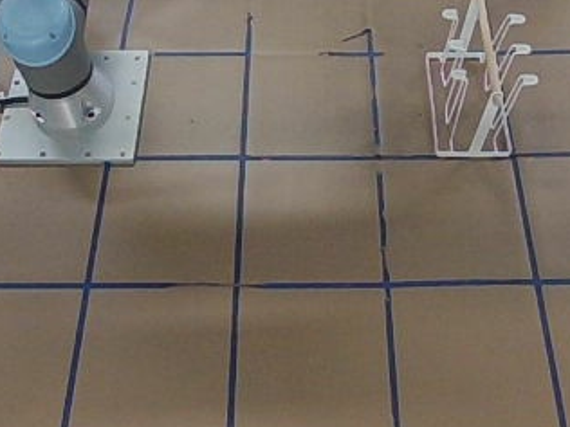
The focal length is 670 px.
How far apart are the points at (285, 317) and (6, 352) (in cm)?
42.7
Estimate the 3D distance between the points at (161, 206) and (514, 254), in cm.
59.4
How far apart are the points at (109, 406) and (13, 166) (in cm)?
47.2
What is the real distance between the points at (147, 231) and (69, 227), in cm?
13.1
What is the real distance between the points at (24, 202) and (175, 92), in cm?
33.4
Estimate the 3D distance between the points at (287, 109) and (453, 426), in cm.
61.4
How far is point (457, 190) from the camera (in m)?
1.146
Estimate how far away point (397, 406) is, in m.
0.969
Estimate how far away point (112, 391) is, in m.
0.983
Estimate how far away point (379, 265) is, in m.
1.078
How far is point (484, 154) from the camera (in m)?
1.175
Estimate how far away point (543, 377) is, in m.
0.985
